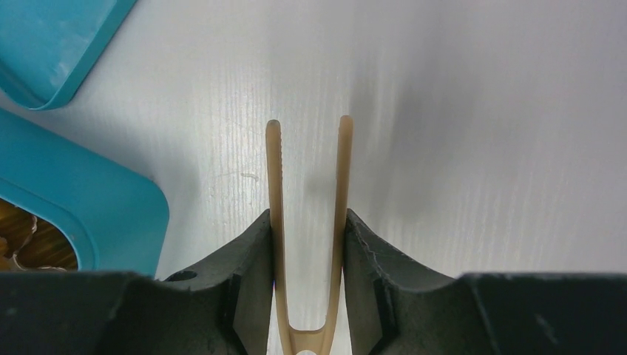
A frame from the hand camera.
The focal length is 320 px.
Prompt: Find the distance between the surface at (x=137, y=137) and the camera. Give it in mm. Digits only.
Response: 184

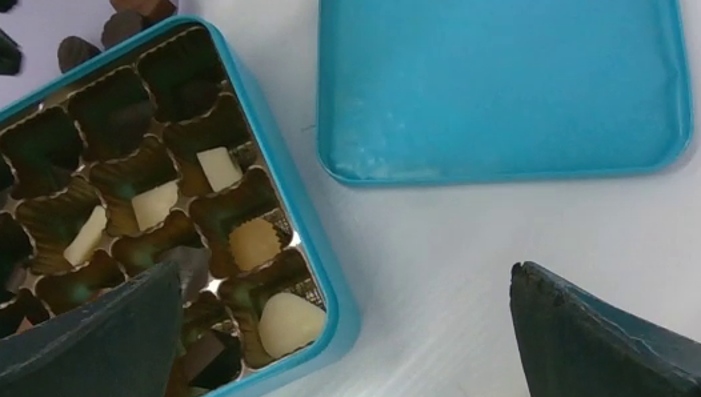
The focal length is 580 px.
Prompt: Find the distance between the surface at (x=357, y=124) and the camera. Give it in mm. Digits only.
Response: 316

